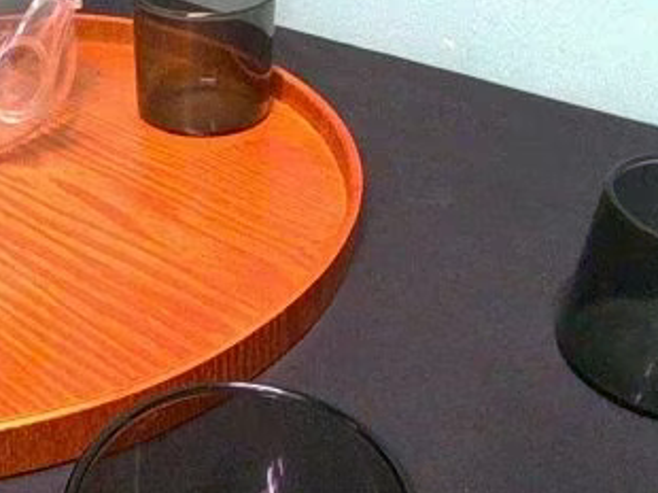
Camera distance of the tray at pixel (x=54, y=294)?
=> approximately 28.6 cm
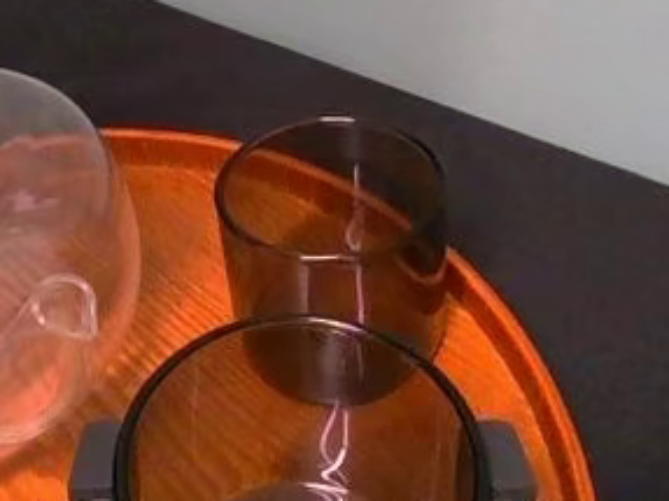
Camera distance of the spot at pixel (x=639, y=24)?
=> approximately 34.8 cm
